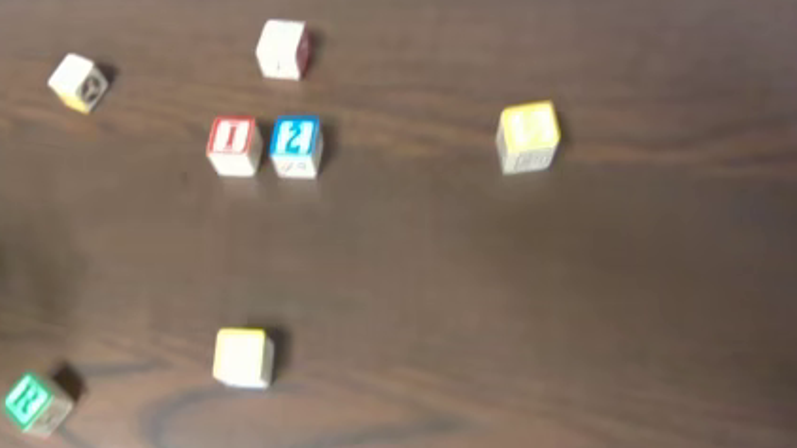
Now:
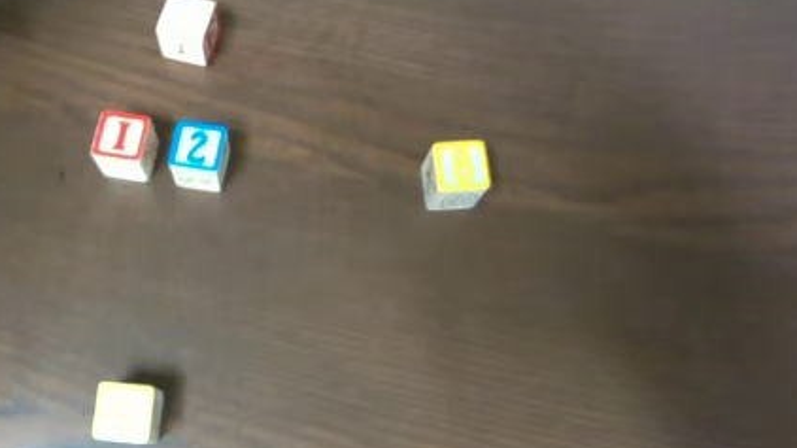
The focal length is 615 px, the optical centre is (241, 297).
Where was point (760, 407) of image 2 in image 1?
out of view
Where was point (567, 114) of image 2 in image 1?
[639, 76]
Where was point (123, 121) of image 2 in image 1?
[232, 125]
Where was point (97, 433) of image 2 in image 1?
[217, 374]
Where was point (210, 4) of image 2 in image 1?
[299, 26]
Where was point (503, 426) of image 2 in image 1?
[593, 360]
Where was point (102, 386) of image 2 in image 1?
[221, 333]
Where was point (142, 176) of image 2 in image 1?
[250, 170]
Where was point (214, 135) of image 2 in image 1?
[307, 125]
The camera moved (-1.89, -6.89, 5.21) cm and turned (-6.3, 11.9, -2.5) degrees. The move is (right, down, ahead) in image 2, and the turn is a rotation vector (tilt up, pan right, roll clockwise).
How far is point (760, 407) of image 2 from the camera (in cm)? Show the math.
Match in image 1: out of view, so can't triangulate
Estimated depth ≈ 33.6 cm
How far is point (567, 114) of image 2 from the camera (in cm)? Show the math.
Match in image 1: (639, 76)
Lens distortion: small
Corrected for the turn = (639, 76) rotated by (6.3, -11.9, 2.5) degrees = (499, 38)
Parallax in y = 38 - 114 = -76 px
Pixels from centre = 38 - 297 = -259 px
Depth = (focal length · move down - pixels from centre · move ahead) / parallax = (615 · (-6.89) - (-259) · 5.21) / (-76) = (-4237.35 - (-1349.39)) / (-76) = -2887.96 / (-76) = 38.0 cm
